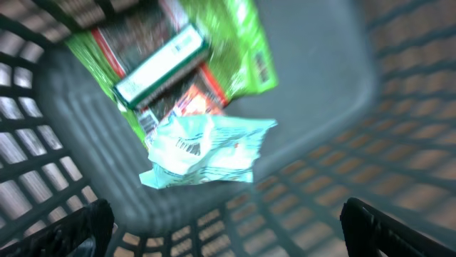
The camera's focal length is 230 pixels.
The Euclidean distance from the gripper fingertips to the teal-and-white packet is 12 cm.
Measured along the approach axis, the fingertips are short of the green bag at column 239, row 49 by 18 cm.
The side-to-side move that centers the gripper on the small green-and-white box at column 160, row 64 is 6 cm to the left.
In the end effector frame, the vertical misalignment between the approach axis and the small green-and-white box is 3 cm up.
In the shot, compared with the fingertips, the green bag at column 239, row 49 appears higher.
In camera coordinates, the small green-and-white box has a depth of 20 cm.
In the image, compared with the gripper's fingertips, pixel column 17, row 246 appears lower.
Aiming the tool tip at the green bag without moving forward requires 1 cm to the right and 4 cm up.
